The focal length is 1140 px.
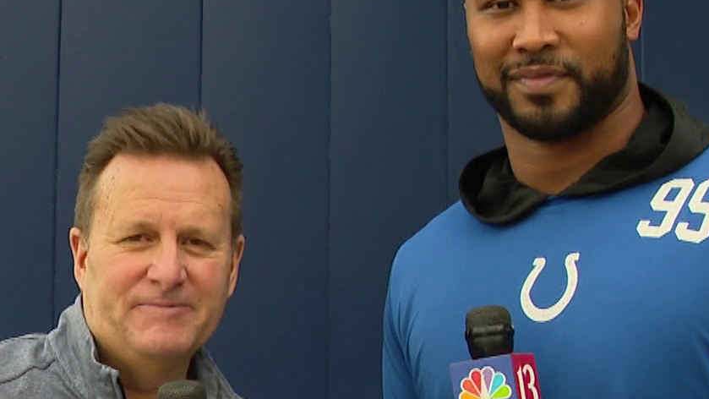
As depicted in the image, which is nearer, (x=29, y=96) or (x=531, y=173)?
(x=531, y=173)

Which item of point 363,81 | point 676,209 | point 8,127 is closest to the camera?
point 676,209

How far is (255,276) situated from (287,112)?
42 cm

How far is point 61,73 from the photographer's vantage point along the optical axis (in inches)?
102

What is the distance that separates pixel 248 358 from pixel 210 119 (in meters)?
0.58

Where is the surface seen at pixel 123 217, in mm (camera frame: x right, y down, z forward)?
(-300, 25, 1503)

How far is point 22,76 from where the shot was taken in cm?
254

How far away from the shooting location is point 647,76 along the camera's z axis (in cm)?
335

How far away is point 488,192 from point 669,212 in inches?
12.5

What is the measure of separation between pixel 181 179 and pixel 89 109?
44.8 inches

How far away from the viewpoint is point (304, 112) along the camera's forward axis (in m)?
2.87

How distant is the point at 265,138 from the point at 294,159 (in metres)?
0.09

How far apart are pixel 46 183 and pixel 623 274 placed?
58.3 inches

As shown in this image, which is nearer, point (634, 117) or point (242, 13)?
point (634, 117)

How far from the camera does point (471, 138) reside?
10.1 ft

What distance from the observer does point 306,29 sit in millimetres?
2901

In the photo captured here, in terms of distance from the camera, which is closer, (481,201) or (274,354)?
(481,201)

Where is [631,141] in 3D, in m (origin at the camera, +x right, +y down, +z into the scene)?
(0.38, -0.08, 1.58)

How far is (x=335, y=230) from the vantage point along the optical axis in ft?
9.43

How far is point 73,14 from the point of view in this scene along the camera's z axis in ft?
8.57

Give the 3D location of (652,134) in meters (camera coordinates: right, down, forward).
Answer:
(0.41, -0.09, 1.58)

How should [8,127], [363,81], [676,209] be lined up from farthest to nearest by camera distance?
[363,81]
[8,127]
[676,209]

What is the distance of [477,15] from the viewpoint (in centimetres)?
163
